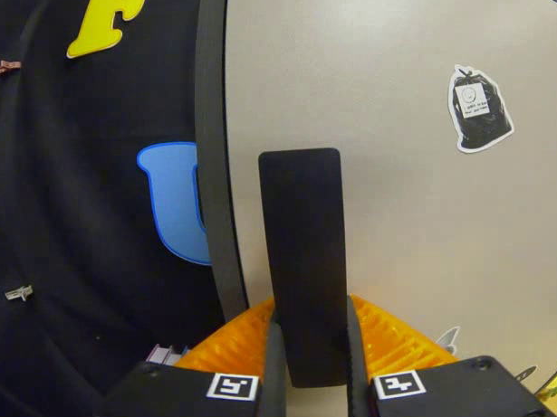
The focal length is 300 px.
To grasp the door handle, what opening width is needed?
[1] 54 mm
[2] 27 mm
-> [2]
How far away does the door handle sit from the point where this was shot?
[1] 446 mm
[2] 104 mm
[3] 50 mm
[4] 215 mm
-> [2]
